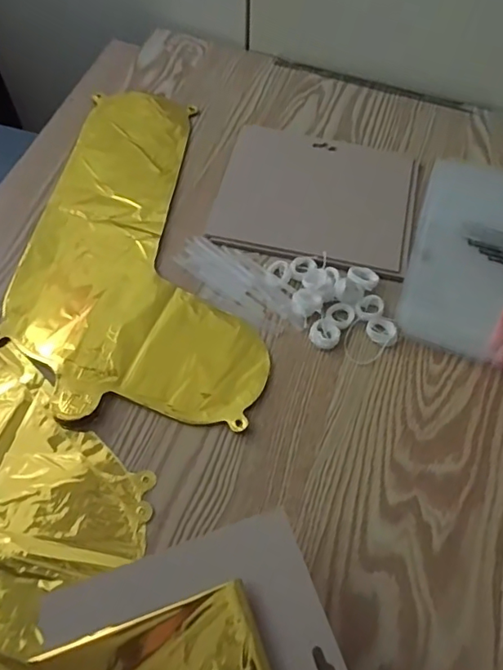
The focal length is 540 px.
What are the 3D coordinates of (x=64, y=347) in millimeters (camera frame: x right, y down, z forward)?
(-164, 11, 466)

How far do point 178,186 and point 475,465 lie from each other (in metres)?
0.40

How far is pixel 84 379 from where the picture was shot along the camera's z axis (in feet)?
1.47

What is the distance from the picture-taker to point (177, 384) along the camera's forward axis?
1.503ft

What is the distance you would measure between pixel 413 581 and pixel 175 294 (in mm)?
309

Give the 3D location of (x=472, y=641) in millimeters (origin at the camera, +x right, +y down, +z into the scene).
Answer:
(150, 209, 371)

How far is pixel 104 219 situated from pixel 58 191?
0.225 feet

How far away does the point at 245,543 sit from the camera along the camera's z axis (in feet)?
1.12

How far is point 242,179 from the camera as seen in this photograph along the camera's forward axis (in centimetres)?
58.0

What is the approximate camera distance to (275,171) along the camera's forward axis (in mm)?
591

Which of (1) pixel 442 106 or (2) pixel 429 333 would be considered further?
(1) pixel 442 106

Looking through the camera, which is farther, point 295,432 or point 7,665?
point 295,432

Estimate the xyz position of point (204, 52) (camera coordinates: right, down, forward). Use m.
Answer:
(-0.062, -0.366, 0.701)

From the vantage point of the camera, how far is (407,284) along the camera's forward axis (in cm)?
51.4

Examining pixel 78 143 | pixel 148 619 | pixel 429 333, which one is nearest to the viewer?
pixel 148 619

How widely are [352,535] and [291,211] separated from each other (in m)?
0.33

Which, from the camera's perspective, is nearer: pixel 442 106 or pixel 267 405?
pixel 267 405

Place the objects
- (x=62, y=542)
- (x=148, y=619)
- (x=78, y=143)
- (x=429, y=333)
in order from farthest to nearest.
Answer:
(x=78, y=143) → (x=429, y=333) → (x=62, y=542) → (x=148, y=619)

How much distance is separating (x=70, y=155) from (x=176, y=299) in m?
0.23

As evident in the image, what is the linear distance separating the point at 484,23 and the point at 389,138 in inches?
6.76

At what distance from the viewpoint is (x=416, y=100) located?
2.193 ft

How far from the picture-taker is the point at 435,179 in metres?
0.58

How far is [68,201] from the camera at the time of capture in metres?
0.56
